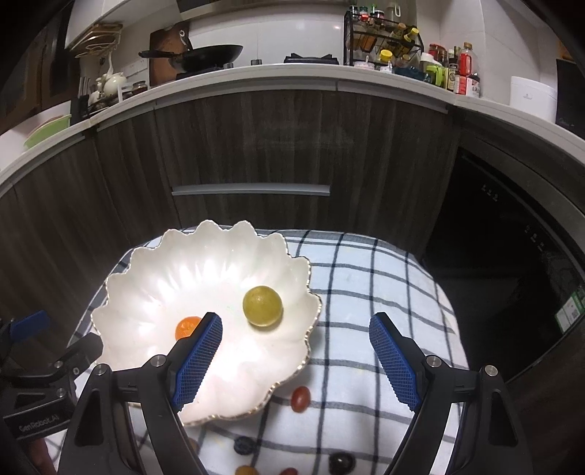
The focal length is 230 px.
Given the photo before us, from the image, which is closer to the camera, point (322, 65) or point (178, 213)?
point (322, 65)

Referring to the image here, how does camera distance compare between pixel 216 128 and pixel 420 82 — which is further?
pixel 216 128

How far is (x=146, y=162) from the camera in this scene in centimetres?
65.5

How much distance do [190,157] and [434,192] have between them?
0.840m

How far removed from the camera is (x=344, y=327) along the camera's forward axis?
0.885 ft

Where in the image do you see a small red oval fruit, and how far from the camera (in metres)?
(301, 398), 0.191 metres

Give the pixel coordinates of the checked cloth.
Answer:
(384, 278)

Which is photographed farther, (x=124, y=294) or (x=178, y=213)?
(x=178, y=213)

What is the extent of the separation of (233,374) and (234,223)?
673 millimetres

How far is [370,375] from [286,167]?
0.617 metres

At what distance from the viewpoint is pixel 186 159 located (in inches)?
25.81

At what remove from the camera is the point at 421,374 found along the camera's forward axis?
63mm

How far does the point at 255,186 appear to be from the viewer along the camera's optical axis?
0.717 meters

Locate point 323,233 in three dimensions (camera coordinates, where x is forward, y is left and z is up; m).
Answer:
(0.408, -0.052, 0.035)

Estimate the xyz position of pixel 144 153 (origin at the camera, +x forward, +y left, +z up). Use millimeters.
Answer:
(632, 555, 364)

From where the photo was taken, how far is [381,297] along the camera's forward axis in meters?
0.298

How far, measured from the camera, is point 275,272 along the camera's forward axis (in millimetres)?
302

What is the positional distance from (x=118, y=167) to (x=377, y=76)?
0.976 meters

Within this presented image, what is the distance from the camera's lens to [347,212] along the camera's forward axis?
75.3 centimetres
